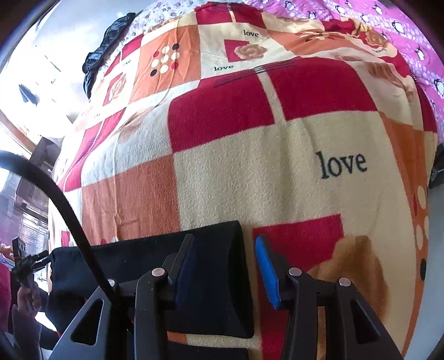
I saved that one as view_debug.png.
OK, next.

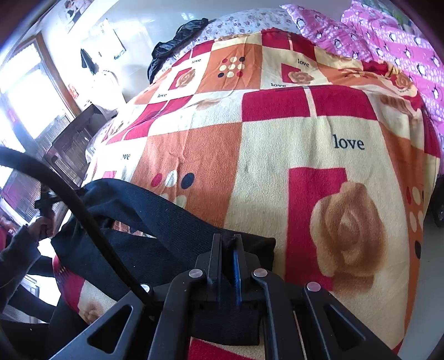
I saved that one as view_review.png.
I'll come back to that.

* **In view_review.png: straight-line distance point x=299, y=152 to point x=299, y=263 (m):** 0.154
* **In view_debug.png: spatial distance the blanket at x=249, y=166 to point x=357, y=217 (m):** 0.112
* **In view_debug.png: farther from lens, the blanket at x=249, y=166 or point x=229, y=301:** blanket at x=249, y=166
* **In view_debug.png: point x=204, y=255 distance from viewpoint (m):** 0.153
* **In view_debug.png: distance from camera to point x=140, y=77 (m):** 0.443
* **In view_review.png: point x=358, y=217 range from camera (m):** 0.151
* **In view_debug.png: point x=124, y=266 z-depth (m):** 0.179
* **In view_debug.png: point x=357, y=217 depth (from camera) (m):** 0.113
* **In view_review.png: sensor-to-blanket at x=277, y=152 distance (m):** 0.242
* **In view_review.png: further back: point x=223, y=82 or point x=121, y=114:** point x=121, y=114
